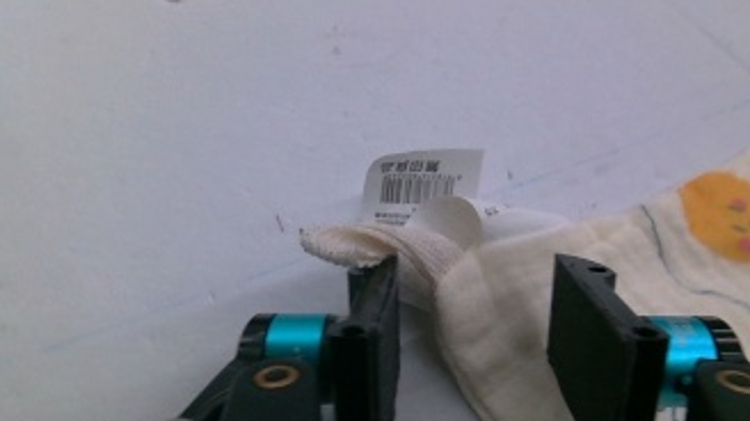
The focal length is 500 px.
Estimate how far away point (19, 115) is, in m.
0.13
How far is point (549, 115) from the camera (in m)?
0.16
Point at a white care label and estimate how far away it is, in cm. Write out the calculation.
Pixel: (412, 177)
Edges: (364, 191), (478, 181)
Span in the image = sqrt((478 - 364)^2 + (191 - 181)^2) = 114 px
Actual span: about 2.8 cm
Distance = focal length * actual span / span in the image = 500 * 2.8 / 114 = 12.3 cm
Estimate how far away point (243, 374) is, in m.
0.07
